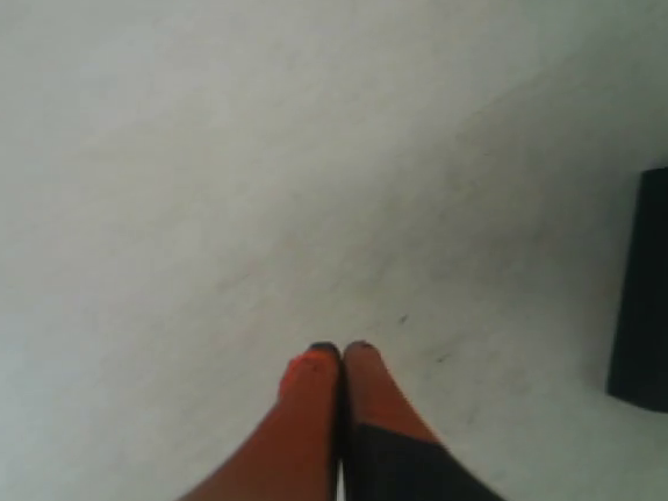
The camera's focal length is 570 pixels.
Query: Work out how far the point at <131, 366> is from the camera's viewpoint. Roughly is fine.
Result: It's 178 mm away.
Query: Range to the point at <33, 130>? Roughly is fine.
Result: 173 mm, roughly.
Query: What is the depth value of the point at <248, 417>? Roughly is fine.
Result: Depth: 186 mm.
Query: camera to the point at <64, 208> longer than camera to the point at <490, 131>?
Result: nope
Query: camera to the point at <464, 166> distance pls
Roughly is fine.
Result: The camera is 203 mm from the point at <464, 166>.
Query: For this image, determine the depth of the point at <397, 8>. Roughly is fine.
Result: Maybe 197 mm.
